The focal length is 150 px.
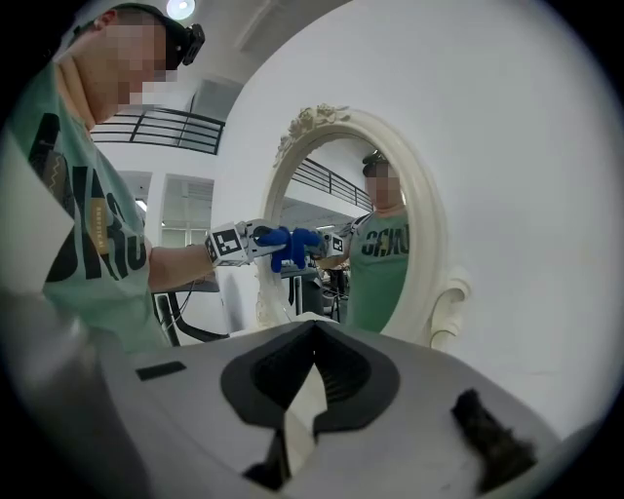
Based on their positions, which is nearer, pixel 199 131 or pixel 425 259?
pixel 425 259

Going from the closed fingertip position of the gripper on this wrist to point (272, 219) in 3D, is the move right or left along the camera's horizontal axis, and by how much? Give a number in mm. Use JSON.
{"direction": "left", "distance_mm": 152}

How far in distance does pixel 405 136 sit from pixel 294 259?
0.380 metres

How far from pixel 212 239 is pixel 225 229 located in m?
0.037

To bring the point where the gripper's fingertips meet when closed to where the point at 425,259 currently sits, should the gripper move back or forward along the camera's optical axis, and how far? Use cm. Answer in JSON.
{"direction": "forward", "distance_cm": 6.5}

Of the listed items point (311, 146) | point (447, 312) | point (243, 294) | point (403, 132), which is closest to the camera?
point (447, 312)

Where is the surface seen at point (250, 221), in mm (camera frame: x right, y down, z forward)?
(-171, -71, 363)

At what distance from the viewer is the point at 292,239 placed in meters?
0.407

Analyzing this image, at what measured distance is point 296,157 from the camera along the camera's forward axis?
422 mm

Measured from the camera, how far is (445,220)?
0.154m

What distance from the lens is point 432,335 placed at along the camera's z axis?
159 millimetres

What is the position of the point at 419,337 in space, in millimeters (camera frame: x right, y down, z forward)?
(156, 133, 173)

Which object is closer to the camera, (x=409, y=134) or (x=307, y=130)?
(x=409, y=134)

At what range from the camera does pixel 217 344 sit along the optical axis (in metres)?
0.061

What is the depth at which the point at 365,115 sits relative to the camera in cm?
21.9

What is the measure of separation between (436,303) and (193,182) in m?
3.266

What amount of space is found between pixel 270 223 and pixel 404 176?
0.331 m

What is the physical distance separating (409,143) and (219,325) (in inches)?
42.61

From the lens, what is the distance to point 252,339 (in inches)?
2.85

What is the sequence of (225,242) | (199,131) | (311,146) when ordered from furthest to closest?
1. (199,131)
2. (311,146)
3. (225,242)

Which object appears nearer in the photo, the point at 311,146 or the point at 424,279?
the point at 424,279

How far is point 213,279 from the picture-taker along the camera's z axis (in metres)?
0.785

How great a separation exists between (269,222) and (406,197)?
330mm

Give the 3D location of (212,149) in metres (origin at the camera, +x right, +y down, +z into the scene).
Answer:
(-1.925, -1.854, 2.096)

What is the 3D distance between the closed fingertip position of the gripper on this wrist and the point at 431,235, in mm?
187

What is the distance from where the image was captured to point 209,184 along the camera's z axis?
7.213ft

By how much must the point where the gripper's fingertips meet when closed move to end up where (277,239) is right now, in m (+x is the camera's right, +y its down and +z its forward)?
(-0.093, -0.078, 0.272)
